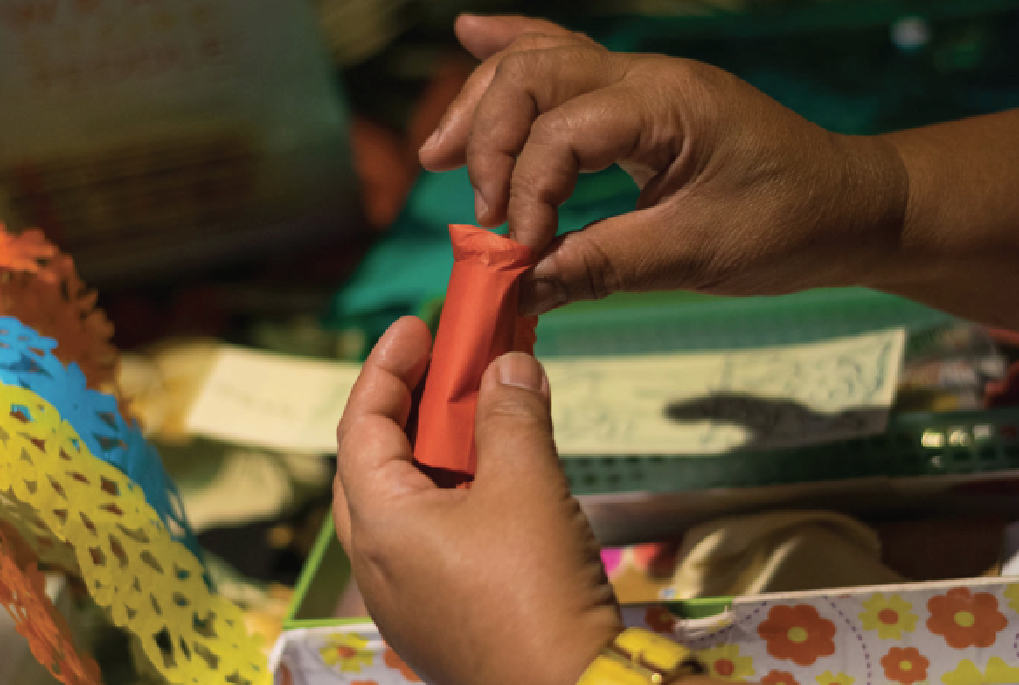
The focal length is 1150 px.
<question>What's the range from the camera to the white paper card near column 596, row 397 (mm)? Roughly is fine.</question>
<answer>The camera is 503 mm from the white paper card near column 596, row 397.</answer>
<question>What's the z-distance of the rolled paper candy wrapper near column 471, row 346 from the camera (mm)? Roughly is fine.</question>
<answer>326 mm, roughly.</answer>
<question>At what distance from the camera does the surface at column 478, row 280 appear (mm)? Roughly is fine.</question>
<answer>328 mm or so.</answer>
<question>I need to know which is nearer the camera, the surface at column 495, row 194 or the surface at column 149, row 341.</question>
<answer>The surface at column 495, row 194 is closer.</answer>
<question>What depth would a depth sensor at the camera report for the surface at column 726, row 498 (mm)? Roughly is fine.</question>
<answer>Roughly 424 mm.</answer>
